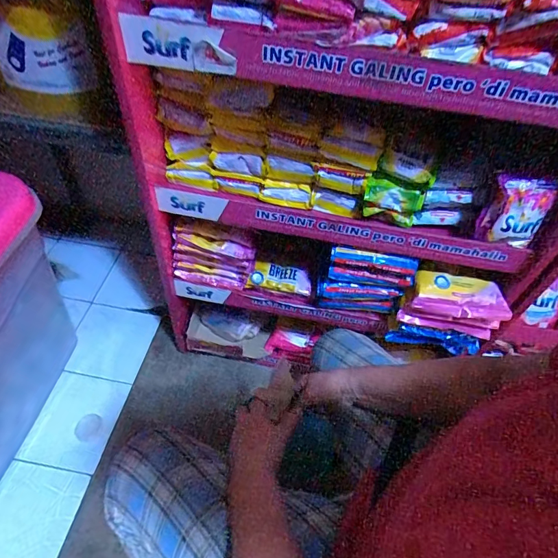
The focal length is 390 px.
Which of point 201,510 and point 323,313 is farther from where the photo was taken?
point 323,313

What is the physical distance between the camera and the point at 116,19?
426mm

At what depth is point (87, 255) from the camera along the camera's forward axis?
41.62 inches

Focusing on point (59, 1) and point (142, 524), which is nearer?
point (142, 524)

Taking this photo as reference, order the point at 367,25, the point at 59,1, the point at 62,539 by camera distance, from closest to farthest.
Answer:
1. the point at 367,25
2. the point at 59,1
3. the point at 62,539

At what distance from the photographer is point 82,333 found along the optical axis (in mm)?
1005

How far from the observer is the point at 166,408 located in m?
0.915

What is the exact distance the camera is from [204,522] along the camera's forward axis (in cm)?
41.0

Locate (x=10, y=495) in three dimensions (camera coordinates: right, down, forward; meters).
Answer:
(-0.523, 0.422, 0.762)

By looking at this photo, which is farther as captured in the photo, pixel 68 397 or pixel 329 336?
pixel 68 397

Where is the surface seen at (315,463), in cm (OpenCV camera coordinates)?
(4.5, 22.9, 48.5)

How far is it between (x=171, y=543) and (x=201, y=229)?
462 mm

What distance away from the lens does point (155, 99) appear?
1.809 ft

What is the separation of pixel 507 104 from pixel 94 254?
0.987m

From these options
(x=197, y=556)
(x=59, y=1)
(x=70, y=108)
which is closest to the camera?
(x=197, y=556)

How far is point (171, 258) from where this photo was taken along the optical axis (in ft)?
2.435

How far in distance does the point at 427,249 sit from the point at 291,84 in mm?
315

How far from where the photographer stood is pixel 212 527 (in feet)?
1.334

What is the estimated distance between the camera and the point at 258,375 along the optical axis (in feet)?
3.177

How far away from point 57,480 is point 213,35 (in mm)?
847

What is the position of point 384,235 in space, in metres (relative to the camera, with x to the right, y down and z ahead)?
(0.160, -0.066, 0.596)

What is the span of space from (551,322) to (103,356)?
95.9cm

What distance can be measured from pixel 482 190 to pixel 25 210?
753 mm
